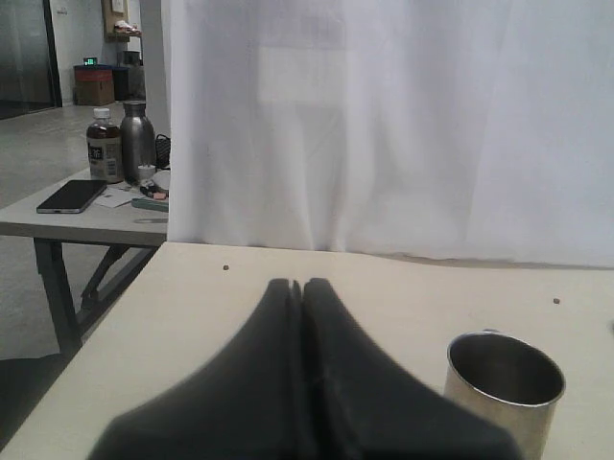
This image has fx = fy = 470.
Straight-line distance, the point at 106,219 to point 274,248? A rough figure will do. Reply in plain English.
Answer:
The direct distance between the point at 106,219 and point 274,248 works out to 318 mm.
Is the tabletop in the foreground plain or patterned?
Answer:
It is mostly plain, with a few small dark spots.
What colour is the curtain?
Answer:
The curtain is white.
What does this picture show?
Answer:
A pale tabletop with an open metal container on it, a white curtain behind, and another table at the left holding a phone and bottles.
Can you tell how far point 371,198 is from the camera? A rough figure will do. Reply in plain English.
Answer:
Point 371,198 appears at a camera distance of 691 mm.
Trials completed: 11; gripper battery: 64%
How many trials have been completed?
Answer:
11 trials
